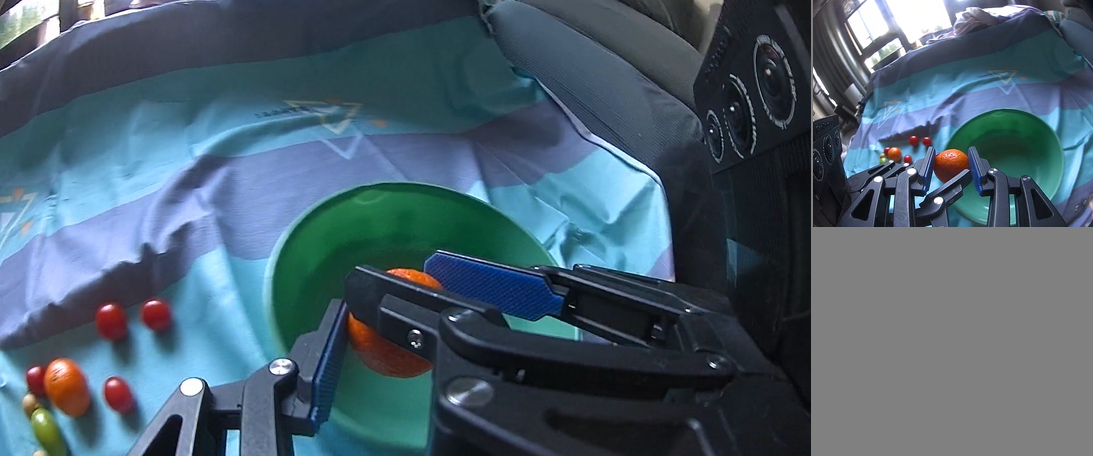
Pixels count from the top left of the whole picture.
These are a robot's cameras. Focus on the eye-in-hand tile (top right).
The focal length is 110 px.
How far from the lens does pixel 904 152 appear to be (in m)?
0.33

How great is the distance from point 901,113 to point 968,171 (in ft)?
1.50

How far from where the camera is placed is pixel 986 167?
8.4cm

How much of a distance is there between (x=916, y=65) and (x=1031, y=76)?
1.883 ft

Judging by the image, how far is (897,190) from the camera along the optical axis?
2.13 inches

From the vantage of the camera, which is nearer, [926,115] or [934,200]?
[934,200]

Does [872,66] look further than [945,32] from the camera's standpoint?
Yes

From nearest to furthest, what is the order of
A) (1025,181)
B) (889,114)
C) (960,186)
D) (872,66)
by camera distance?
(1025,181), (960,186), (889,114), (872,66)

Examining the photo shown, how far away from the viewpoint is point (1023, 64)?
0.42 metres

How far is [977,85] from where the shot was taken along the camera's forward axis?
16.88 inches

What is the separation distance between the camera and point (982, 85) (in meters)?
0.42

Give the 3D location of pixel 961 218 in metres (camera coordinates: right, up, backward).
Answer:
(0.017, -0.195, -0.147)

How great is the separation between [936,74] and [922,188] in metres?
0.55

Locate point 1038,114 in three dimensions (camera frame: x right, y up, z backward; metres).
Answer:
(0.240, 0.001, -0.259)

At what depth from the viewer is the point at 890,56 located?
1.13 meters

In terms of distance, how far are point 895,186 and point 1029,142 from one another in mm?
246

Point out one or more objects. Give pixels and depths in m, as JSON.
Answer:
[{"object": "orange", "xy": [951, 164], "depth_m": 0.105}]

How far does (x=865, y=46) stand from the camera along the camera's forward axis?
3.114 feet
